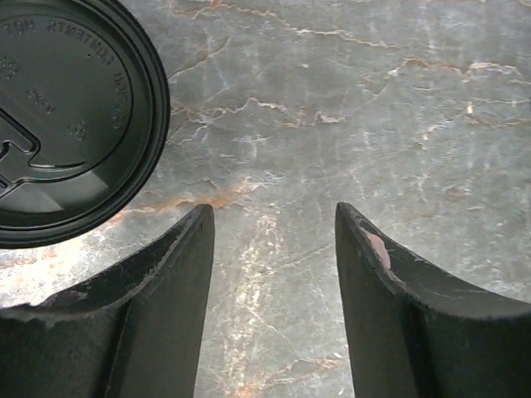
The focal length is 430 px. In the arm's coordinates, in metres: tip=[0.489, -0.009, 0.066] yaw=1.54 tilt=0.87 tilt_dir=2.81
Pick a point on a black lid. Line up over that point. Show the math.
Black lid: pixel (10, 100)
Where the gripper would land: (237, 194)
Error right in the picture ≈ -0.084 m
Error up in the picture ≈ 0.039 m
Picture right, in the arm's axes = (cos(yaw), sin(yaw)) = (cos(1.54), sin(1.54)) = (0.031, 1.000)
Picture up, in the arm's axes = (-sin(yaw), cos(yaw)) = (-1.000, 0.031)
Move = error right × picture right + error up × picture up = -0.084 × (0.031, 1.000) + 0.039 × (-1.000, 0.031) = (-0.042, -0.083) m
New position = tip + move = (0.489, -0.009) + (-0.042, -0.083) = (0.447, -0.092) m
Distance to move = √((-0.042)² + (-0.083)²) = 0.093 m
Lined up before moving (within 0.02 m)? 0.093 ≥ 0.02, so no
